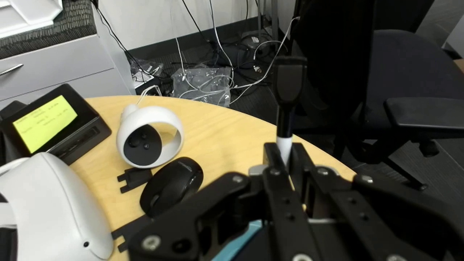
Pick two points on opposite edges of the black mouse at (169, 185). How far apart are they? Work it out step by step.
True size ≈ 9.3 cm
Edges: (140, 204), (200, 166)
Size in the image = √((200 - 140)² + (204 - 166)²) = 71 px
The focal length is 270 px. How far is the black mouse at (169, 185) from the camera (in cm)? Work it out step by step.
Depth = focal length × true size / size in the image = 270 × 9.3 / 71 = 35.4 cm
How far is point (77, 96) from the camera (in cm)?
42.7
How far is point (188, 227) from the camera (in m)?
0.091
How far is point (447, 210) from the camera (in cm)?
9.9
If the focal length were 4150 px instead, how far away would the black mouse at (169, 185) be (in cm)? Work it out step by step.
Depth = focal length × true size / size in the image = 4150 × 9.3 / 71 = 543.6 cm
